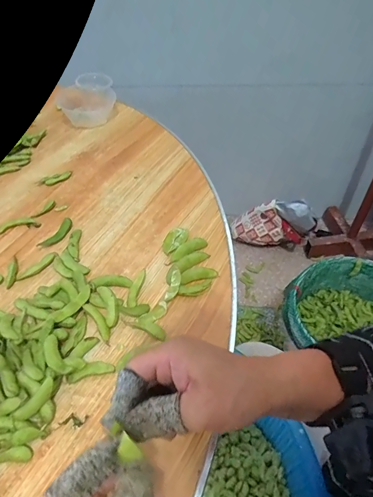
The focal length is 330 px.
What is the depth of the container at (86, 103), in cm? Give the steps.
Endpoints: (57, 100), (116, 100)
Actual size ≈ 11.1 cm
Size in the image = 116 - 57 = 59 px
Distance = focal length × actual size / size in the image = 330 × 11.1 / 59 = 62.1 cm
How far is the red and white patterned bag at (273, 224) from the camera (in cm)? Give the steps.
Endpoints: (232, 223), (316, 225)
Actual size ≈ 32.7 cm
Size in the image = √((316 - 232)² + (225 - 223)²) = 84 px
Distance = focal length × actual size / size in the image = 330 × 32.7 / 84 = 128.5 cm
